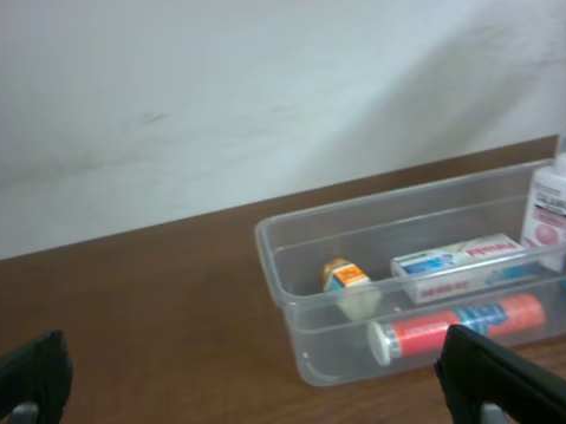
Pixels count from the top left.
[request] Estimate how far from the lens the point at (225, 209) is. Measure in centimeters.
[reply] 64.4 centimeters
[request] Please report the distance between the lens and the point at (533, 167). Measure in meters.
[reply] 0.395 meters
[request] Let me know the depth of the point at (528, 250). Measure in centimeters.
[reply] 27.6 centimeters
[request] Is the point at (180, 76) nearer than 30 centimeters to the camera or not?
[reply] no
